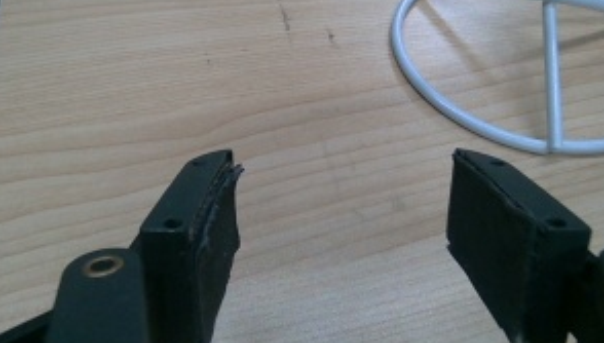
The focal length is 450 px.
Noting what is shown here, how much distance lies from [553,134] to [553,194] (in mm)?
25

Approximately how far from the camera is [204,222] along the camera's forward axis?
7.8 centimetres

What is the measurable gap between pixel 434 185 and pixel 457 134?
3.0 cm

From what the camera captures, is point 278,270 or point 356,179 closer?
point 278,270

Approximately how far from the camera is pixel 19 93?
20.3 cm

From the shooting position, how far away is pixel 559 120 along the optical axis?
0.184 m

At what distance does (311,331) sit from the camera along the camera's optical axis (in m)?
0.147

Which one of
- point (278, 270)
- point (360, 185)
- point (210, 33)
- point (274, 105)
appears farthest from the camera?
point (210, 33)

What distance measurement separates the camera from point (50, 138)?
0.189 meters

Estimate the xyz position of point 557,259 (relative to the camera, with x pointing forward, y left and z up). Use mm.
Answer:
(73, -42, -14)

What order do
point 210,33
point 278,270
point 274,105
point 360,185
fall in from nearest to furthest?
point 278,270, point 360,185, point 274,105, point 210,33

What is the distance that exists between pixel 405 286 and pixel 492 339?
31 mm

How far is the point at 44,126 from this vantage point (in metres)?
0.192

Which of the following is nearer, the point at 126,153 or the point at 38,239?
the point at 38,239

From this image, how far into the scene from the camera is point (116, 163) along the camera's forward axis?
7.16 inches

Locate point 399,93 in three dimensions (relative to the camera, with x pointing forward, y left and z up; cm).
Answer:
(20.7, -4.5, 3.6)

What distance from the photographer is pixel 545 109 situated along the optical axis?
0.203 meters

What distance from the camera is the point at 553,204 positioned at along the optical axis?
0.256ft

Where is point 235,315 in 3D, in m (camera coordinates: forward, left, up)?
(0.149, 0.022, -0.048)

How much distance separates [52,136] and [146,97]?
0.141 feet

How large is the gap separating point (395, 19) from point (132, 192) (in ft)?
0.509

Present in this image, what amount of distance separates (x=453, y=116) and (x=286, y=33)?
94 mm

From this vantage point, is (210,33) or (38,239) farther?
(210,33)
